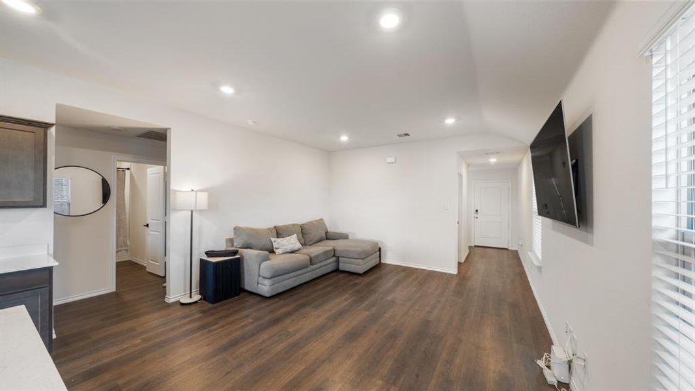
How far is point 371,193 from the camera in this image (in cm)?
577

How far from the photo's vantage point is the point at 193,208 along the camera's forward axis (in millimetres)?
3387

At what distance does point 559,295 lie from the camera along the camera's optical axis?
2.36 m

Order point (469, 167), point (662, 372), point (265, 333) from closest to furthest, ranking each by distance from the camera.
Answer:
point (662, 372)
point (265, 333)
point (469, 167)

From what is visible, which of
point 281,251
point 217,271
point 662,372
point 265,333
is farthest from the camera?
point 281,251

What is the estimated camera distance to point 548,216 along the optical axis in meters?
2.35

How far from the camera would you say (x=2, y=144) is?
6.96ft

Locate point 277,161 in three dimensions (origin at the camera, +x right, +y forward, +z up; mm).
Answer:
(-1380, 5051, 664)

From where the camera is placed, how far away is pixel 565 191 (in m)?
1.76

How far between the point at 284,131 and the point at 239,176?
3.65ft

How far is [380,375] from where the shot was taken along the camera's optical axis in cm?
204

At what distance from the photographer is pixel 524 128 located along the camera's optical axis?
3.38m

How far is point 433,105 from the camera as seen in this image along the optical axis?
10.4ft

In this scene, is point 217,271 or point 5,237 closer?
point 5,237

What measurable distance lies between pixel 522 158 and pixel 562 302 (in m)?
4.03

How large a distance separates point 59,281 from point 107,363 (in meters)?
2.21

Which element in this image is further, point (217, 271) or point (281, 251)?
point (281, 251)

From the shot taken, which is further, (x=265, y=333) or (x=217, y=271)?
(x=217, y=271)

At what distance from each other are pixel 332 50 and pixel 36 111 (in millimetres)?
2878

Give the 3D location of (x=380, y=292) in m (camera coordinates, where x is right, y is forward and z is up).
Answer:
(0.49, 3.84, -1.46)

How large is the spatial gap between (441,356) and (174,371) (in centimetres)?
225

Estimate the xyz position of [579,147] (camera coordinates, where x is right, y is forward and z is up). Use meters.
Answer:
(1.61, 1.78, 0.33)

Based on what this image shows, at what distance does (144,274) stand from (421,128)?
5606 millimetres
